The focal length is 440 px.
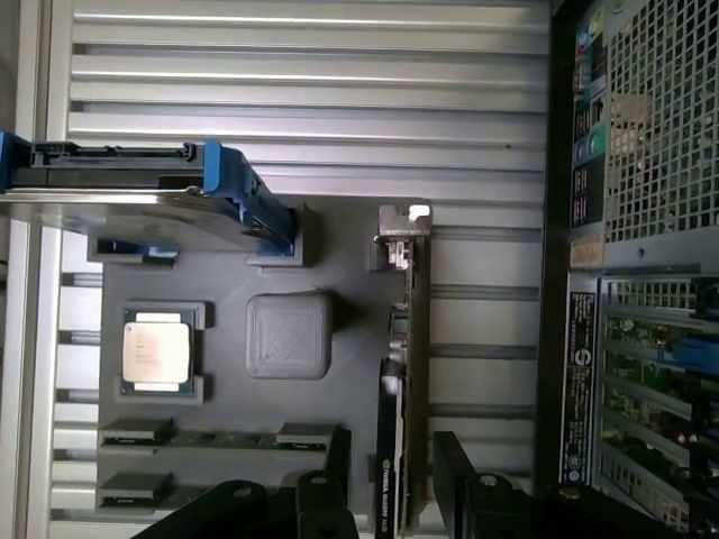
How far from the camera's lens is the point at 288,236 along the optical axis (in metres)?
0.246

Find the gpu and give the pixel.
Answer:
(417,358)

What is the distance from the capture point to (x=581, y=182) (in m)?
0.267

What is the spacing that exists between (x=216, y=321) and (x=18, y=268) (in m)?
0.145

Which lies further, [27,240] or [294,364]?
[27,240]

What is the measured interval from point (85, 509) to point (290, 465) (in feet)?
0.484

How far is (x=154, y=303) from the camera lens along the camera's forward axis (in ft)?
0.922

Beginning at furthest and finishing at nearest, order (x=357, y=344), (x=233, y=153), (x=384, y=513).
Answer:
(x=357, y=344)
(x=384, y=513)
(x=233, y=153)

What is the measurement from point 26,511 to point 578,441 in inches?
14.52

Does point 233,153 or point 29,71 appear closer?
point 233,153

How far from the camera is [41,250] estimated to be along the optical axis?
0.307 m

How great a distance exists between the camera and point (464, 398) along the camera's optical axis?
294 millimetres

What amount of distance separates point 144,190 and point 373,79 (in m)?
0.208

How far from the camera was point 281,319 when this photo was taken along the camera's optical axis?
0.491ft

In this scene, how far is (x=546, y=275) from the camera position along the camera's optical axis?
0.278 m

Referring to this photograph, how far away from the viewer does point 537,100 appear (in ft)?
0.979

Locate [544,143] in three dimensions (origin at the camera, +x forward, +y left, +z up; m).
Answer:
(0.297, -0.126, 0.089)

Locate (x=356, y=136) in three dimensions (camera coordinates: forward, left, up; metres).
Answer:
(0.301, 0.001, 0.094)
